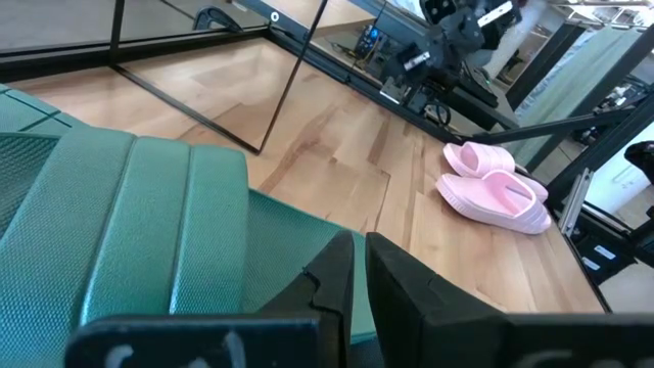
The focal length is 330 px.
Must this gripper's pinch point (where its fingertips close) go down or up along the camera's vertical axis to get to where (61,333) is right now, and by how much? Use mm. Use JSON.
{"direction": "down", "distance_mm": 29}

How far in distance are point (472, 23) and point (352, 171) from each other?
0.293 meters

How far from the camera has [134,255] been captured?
0.402ft

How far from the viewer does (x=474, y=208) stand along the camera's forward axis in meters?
0.505

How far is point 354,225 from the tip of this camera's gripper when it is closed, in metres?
0.257

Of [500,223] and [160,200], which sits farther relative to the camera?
[500,223]

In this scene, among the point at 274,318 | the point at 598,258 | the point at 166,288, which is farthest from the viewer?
the point at 598,258

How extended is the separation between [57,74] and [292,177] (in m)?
0.265

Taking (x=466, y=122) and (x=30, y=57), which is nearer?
(x=30, y=57)

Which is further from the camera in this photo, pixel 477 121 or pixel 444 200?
pixel 477 121

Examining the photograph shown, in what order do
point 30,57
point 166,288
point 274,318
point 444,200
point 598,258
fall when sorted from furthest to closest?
point 598,258
point 444,200
point 30,57
point 166,288
point 274,318

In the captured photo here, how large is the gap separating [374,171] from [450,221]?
131mm

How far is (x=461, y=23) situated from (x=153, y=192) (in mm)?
521

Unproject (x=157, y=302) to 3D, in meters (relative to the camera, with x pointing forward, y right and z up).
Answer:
(0.118, -0.062, -0.041)

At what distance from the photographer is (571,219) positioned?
0.669m

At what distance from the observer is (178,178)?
6.03 inches

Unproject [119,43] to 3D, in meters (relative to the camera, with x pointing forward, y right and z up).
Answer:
(0.397, -0.255, 0.174)

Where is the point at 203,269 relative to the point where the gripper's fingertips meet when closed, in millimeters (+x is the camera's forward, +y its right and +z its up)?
(19, -59, -13)

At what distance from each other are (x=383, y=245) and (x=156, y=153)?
4.83 inches

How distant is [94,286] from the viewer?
0.364 ft

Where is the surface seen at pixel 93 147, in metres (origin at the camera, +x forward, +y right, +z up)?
(0.146, -0.105, 0.018)

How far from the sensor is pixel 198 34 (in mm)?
553

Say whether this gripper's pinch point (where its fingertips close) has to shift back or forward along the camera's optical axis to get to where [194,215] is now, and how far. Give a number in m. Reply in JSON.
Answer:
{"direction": "forward", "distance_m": 0.034}

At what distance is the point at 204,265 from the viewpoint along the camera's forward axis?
130 millimetres

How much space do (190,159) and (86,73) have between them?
0.302m

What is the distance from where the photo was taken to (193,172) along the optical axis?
15.9 cm

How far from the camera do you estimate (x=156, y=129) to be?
339mm
